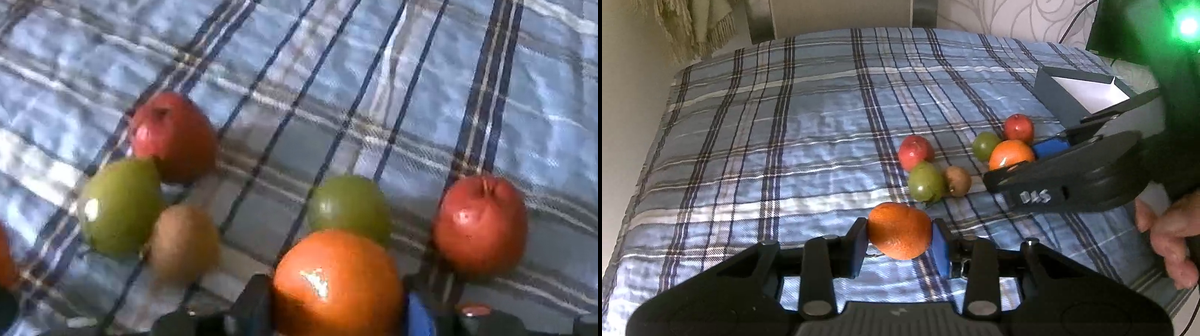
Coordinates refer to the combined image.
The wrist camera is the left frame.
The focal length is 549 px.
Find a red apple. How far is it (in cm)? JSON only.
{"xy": [481, 227], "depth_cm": 16.4}
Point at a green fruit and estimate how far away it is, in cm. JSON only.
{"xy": [349, 208], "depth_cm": 16.9}
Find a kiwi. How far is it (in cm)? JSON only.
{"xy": [184, 243], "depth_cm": 15.8}
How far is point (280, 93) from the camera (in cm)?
22.4
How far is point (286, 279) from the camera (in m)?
0.130
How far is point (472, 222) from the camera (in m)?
0.165
